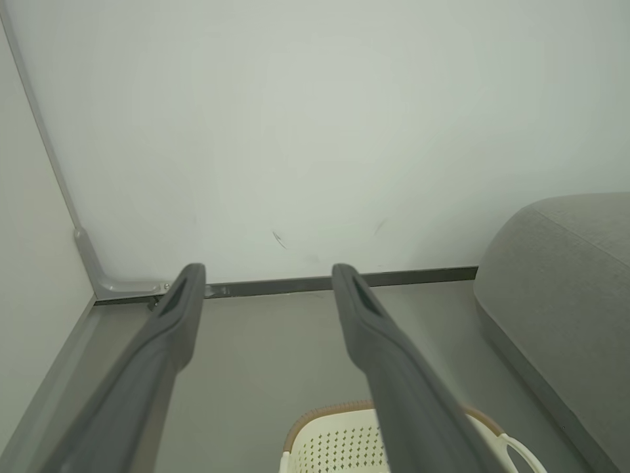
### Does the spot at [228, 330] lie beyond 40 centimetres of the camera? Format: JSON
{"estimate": true}

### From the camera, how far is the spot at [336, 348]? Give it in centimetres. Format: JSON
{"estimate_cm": 76.1}

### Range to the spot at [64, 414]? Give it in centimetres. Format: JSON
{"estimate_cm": 55.0}

